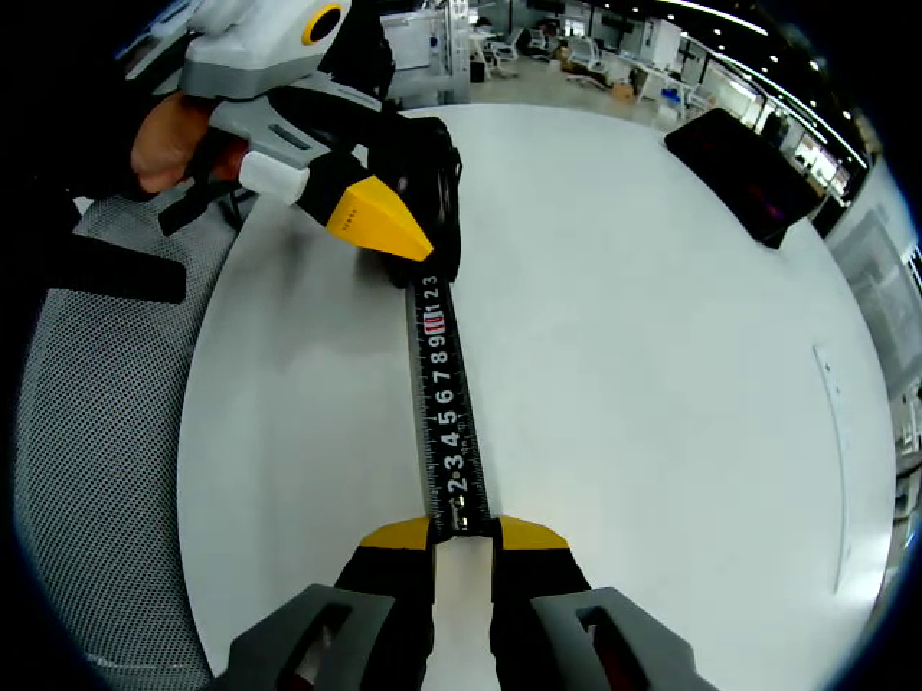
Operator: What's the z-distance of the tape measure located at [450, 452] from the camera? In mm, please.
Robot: 118 mm.
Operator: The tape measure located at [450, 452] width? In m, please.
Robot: 0.023 m.
